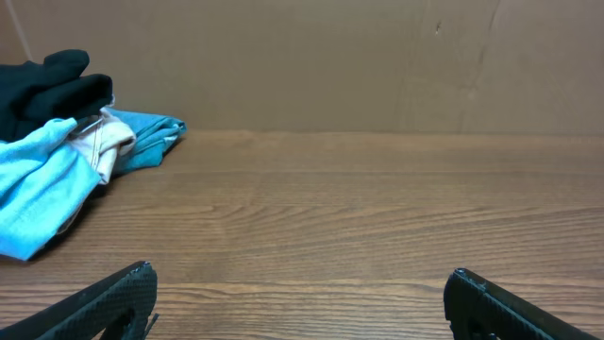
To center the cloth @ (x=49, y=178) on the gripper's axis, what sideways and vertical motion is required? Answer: Left: 0.275 metres / down: 0.080 metres
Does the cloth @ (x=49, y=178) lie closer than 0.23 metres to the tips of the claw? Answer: No
